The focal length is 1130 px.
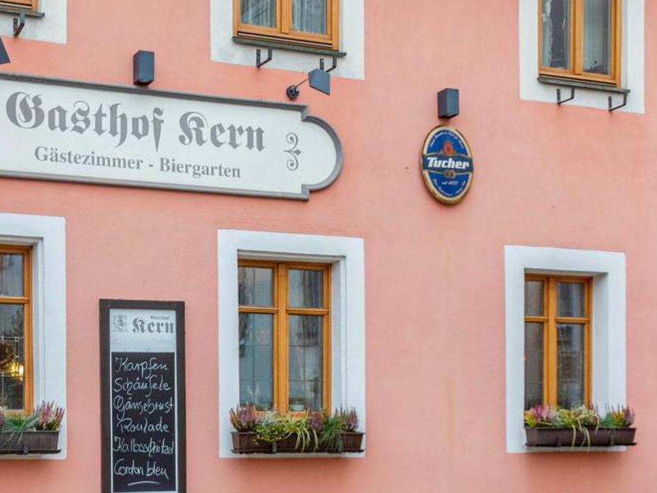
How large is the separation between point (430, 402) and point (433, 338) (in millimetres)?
484

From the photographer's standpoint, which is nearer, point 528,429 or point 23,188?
point 23,188

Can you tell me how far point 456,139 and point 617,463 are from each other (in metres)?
2.99

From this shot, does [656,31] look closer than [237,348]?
No

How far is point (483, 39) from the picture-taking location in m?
9.27

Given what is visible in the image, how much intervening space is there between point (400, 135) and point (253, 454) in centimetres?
270

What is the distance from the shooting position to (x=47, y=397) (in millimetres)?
7336

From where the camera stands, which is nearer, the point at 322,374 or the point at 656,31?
the point at 322,374

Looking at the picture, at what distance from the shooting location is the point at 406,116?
8.85 m

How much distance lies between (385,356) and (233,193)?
170cm

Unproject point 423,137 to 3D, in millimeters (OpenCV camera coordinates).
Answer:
(712, -826, 8914)

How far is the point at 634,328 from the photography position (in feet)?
32.0

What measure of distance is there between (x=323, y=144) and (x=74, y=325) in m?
2.30

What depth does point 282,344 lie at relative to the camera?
8342 mm

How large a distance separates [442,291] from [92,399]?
290 cm

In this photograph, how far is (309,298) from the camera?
8.53 metres

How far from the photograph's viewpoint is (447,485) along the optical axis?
8.70 metres

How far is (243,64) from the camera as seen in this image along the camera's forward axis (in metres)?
8.24

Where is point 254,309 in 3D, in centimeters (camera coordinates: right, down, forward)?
(-54, 46, 826)

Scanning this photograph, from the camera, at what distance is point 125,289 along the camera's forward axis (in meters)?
7.68

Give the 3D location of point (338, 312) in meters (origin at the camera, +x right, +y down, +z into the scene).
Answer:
(0.07, 0.49, 8.47)
